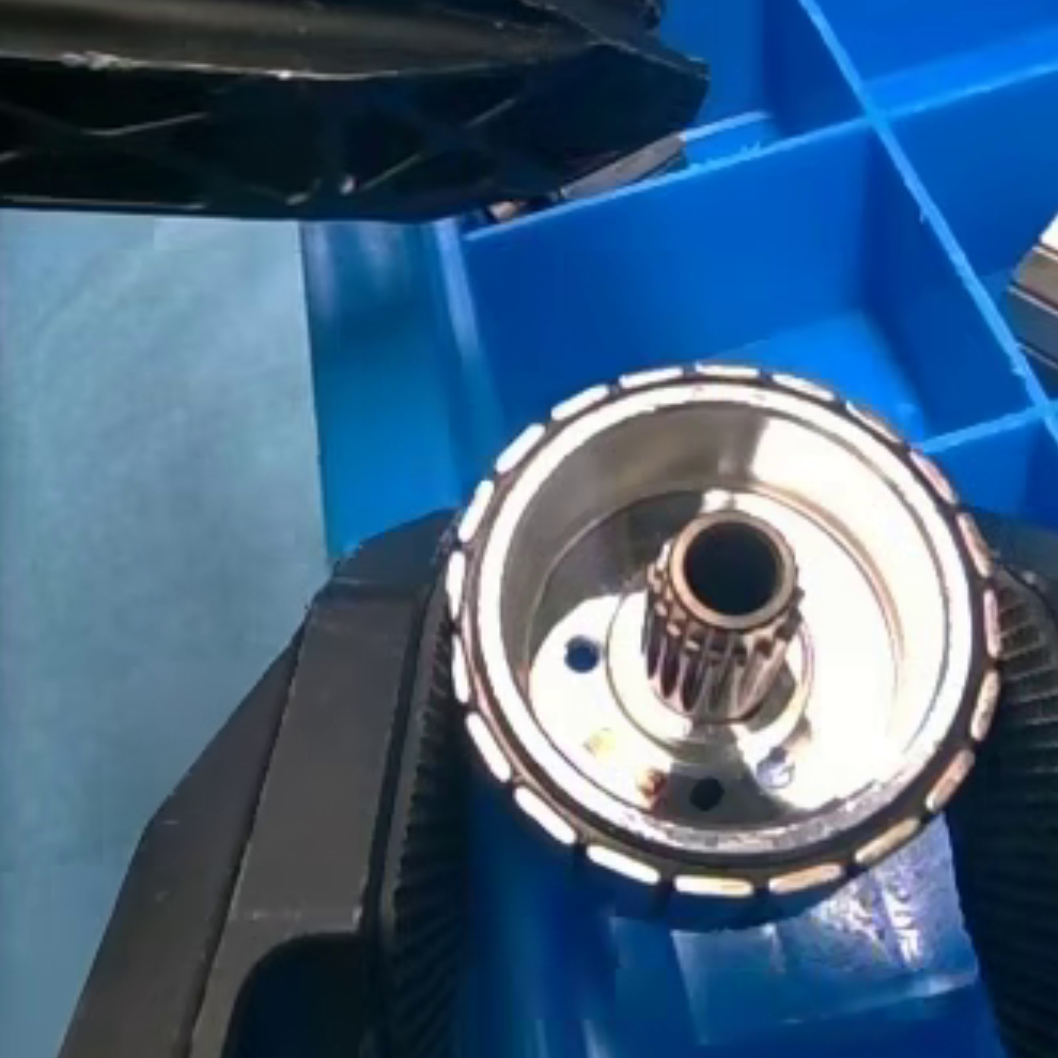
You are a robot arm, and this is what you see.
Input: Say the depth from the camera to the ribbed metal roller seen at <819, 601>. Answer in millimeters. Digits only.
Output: 84
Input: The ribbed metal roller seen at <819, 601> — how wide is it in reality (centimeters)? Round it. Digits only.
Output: 4
